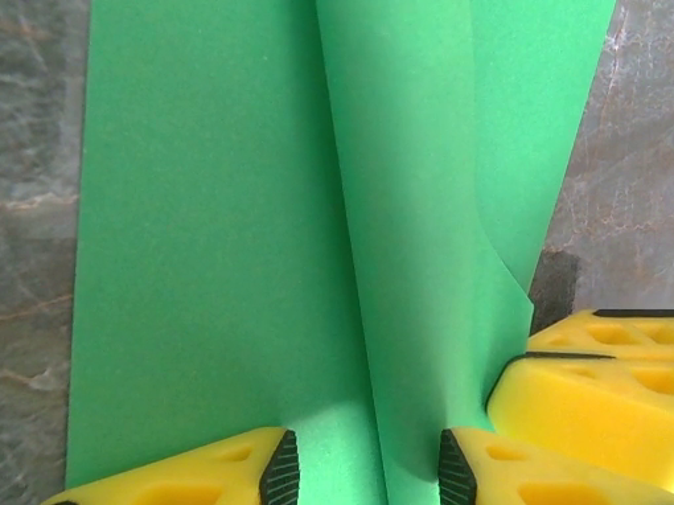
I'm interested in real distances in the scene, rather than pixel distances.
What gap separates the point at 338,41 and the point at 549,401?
0.252 ft

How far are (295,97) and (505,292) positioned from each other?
6.7 cm

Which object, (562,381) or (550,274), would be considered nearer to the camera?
(562,381)

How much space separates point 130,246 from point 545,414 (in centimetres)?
8.2

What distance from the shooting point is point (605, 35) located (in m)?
0.12

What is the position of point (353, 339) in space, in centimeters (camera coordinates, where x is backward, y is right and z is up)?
(-9.6, 0.3, -1.6)

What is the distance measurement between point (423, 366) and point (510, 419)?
1.02 inches

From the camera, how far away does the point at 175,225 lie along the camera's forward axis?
7.3cm

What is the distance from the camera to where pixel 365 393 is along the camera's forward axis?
101mm

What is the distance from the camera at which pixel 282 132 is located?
0.08 metres

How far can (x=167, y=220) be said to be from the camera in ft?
0.24

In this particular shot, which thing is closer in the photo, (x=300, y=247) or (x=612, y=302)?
(x=300, y=247)

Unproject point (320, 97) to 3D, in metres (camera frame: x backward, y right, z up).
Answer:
(-0.081, -0.002, 0.024)

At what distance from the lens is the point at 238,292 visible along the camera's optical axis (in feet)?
0.26

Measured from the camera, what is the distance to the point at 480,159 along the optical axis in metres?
0.10

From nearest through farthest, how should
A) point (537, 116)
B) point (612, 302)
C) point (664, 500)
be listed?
point (664, 500)
point (537, 116)
point (612, 302)

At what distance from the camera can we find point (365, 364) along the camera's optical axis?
0.325ft

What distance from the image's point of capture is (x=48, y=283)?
65mm

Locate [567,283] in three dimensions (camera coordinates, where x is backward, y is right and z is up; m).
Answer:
(-0.140, 0.063, -0.009)

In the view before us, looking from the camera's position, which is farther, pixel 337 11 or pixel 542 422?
pixel 542 422

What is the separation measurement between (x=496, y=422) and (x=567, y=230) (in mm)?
55

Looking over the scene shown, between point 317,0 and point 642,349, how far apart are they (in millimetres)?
98

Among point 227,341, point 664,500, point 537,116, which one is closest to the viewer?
point 664,500
